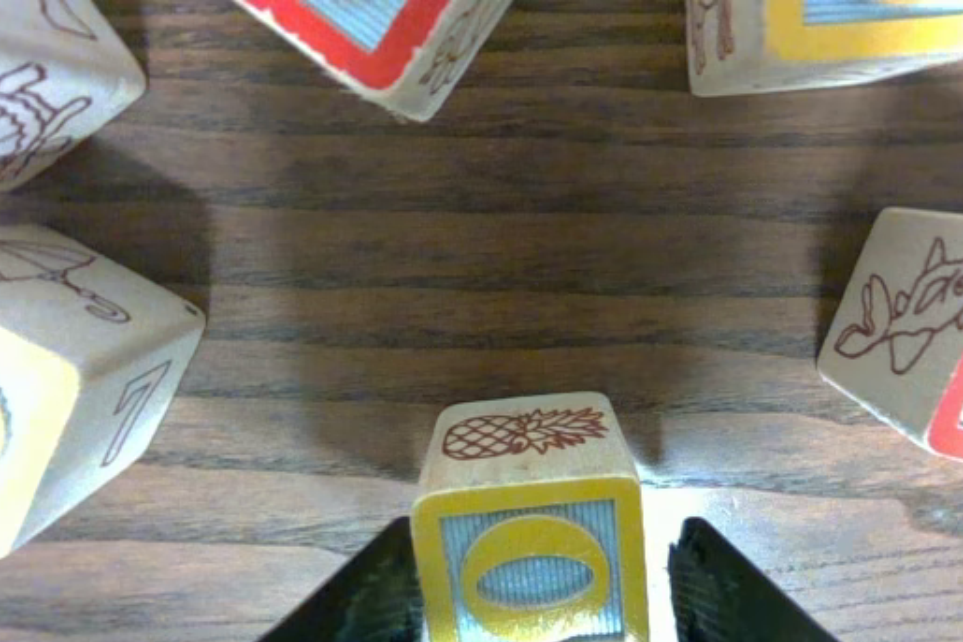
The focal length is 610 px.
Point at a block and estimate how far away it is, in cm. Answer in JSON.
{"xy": [71, 337], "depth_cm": 7.3}
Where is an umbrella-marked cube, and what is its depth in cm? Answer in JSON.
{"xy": [395, 47], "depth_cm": 6.2}
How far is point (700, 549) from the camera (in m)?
0.082
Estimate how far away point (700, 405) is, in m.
0.106
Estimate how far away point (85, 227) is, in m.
0.094
